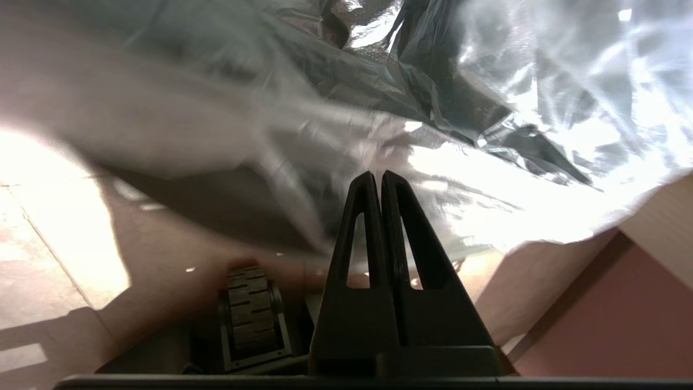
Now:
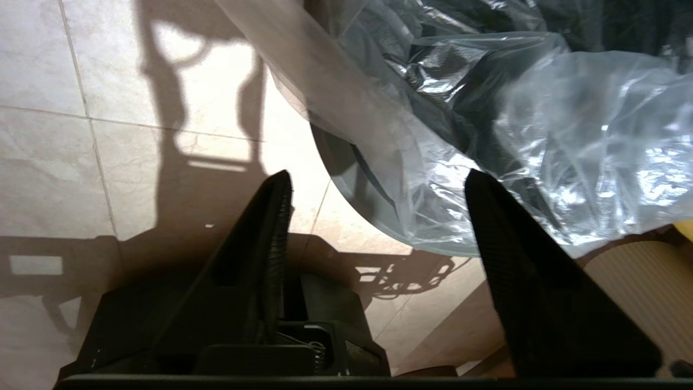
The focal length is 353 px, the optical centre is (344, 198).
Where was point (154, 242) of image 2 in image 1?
[135, 302]
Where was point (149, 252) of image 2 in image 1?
[134, 314]
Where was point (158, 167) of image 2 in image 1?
[110, 220]
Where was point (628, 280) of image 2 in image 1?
[671, 216]
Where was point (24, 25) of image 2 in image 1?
out of view
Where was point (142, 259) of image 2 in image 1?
[129, 323]
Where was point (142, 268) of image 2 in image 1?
[133, 332]
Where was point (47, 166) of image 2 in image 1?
out of view
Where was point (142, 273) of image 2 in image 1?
[135, 337]
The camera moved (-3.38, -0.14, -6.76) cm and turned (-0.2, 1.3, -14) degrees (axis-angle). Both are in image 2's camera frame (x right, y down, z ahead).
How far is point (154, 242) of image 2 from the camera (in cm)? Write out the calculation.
Match in image 1: (135, 302)
Lens distortion: small
Without the rotation = (135, 302) rotated by (0.2, -1.3, 14) degrees = (105, 247)
Shift in x = 105 - 154 = -49 px
Pixels from centre = 105 - 344 = -239 px
Depth = (focal length × move right - pixels from centre × move ahead) / shift = (353 × (-3.38) - (-239) × (-6.76)) / (-49) = (-1193.14 - 1615.64) / (-49) = -2808.78 / (-49) = 57.3 cm
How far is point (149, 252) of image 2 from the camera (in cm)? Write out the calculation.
Match in image 1: (134, 314)
Lens distortion: small
Without the rotation = (134, 314) rotated by (0.2, -1.3, 14) degrees = (101, 258)
Shift in x = 101 - 149 = -48 px
Pixels from centre = 101 - 344 = -243 px
Depth = (focal length × move right - pixels from centre × move ahead) / shift = (353 × (-3.38) - (-243) × (-6.76)) / (-48) = (-1193.14 - 1642.68) / (-48) = -2835.82 / (-48) = 59.1 cm
